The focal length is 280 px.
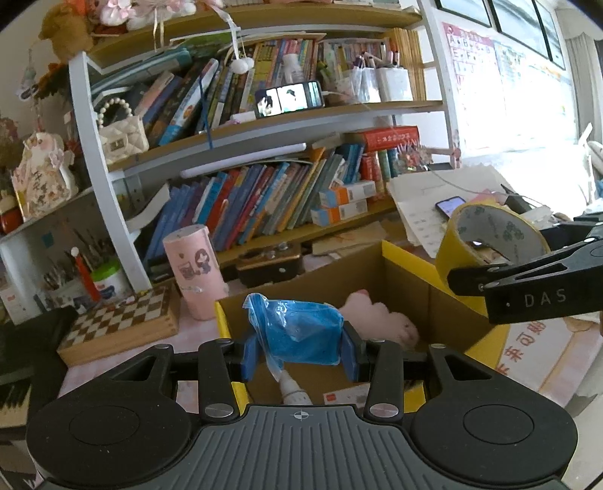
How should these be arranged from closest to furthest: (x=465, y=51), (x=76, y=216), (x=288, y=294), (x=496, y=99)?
(x=288, y=294) < (x=76, y=216) < (x=465, y=51) < (x=496, y=99)

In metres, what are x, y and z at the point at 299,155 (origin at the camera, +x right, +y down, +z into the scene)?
(-0.010, -0.277, 0.719)

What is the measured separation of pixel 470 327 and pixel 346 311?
144 mm

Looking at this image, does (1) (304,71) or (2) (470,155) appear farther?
(2) (470,155)

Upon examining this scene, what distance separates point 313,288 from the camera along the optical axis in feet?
1.163

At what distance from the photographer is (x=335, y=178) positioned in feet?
2.410

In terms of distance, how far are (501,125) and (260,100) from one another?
1.409m

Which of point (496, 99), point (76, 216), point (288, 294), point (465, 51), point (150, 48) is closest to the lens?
point (288, 294)

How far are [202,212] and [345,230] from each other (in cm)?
36.0

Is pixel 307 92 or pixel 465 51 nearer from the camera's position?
pixel 307 92

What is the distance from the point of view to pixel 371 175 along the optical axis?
75.2cm

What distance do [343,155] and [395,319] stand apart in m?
0.563

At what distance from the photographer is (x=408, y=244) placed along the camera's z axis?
0.598m

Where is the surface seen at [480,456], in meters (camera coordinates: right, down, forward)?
(0.036, 0.040, 0.038)

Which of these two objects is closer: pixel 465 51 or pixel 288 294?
pixel 288 294

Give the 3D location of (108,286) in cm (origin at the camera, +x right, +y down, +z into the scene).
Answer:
(-48.5, 6.7, 58.1)

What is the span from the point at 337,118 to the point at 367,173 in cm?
17.9

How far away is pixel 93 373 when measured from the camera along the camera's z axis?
15.30 inches

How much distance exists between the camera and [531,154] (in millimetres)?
1259

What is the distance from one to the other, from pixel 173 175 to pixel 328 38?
594 millimetres

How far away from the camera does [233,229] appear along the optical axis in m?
0.685

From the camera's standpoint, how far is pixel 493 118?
112.9 cm

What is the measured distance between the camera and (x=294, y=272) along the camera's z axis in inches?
22.04
